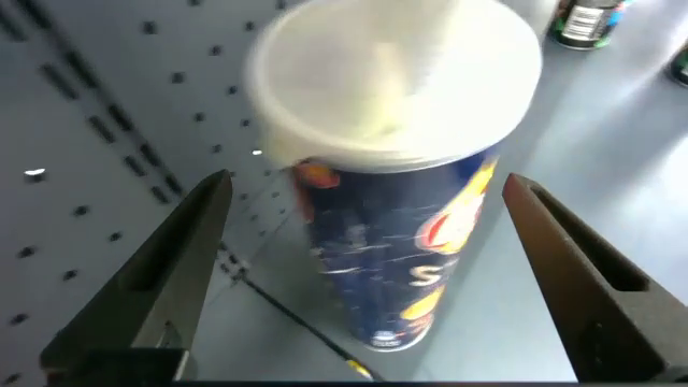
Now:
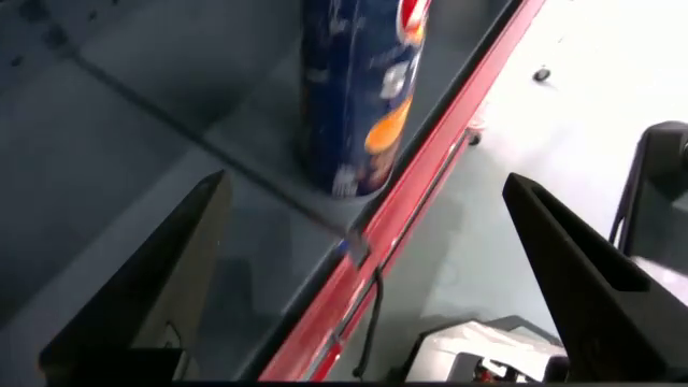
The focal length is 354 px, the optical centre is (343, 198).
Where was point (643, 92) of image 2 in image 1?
out of view
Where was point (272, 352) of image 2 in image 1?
out of view
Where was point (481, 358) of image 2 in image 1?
out of view
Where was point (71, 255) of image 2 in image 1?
out of view
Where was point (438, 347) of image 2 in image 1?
out of view
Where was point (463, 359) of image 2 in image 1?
out of view
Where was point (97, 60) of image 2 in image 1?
[267, 286]
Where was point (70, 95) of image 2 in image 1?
[245, 336]
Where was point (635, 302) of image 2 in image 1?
on the gripper
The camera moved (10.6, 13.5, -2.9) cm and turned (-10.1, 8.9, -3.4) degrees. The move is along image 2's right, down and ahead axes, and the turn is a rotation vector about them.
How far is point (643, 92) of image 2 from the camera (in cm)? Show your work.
Same point in image 1: out of view, so can't triangulate
Estimated depth ≈ 153.5 cm
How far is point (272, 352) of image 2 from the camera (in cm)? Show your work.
Same point in image 1: out of view, so can't triangulate
Estimated depth ≈ 21.6 cm
